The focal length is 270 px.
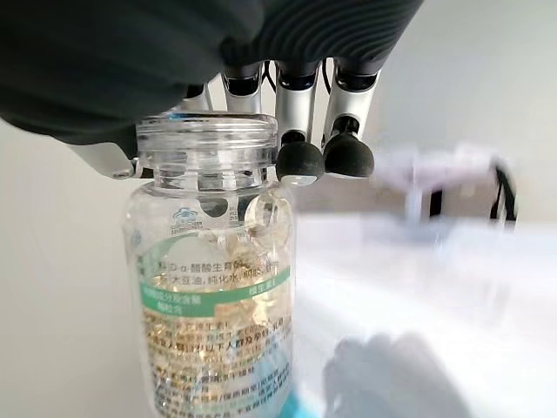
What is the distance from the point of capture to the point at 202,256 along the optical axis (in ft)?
0.243

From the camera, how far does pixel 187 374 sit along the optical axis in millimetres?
78

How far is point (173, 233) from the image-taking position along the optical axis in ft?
0.242

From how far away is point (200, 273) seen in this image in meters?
0.074

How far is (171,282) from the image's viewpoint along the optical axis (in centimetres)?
7.4

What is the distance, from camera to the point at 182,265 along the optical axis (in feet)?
0.241

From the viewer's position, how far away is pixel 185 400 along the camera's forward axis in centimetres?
7.8

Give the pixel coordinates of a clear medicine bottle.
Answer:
[213, 287]

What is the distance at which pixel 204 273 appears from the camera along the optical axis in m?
0.074
